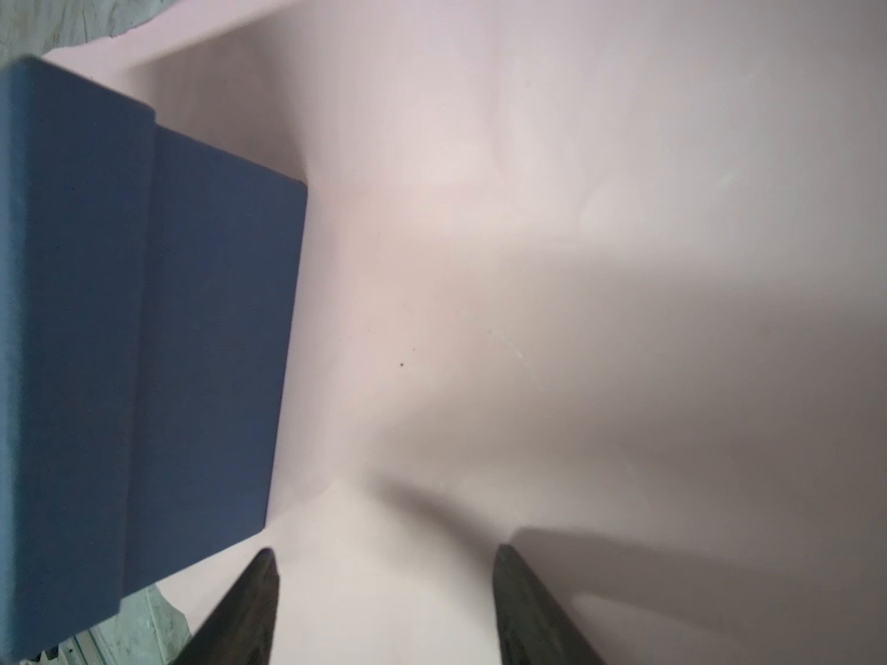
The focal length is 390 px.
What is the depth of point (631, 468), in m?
0.08
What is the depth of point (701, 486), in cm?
7.3
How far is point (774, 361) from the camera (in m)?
0.07
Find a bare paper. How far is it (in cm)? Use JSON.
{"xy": [622, 271], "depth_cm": 7.8}
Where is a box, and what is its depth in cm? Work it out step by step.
Pixel: (109, 337)
Edge pixels: (117, 610), (122, 94)
Size in pixels = sqrt((122 - 117)^2 + (610 - 94)^2) = 516 px
Physical size ≈ 12.8 cm
Depth = focal length * physical size / size in pixels = 390 * 12.8 / 516 = 9.7 cm
